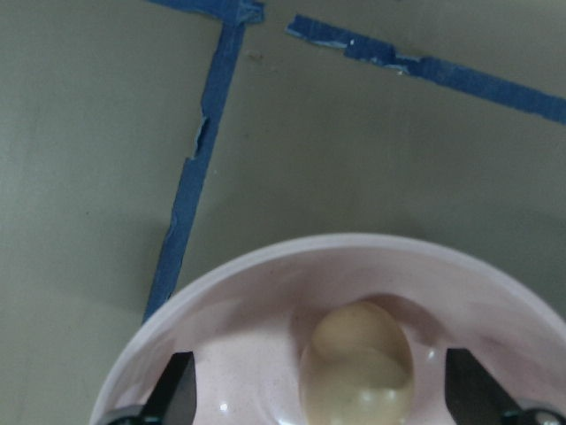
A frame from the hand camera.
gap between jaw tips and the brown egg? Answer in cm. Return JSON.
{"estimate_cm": 2.1}
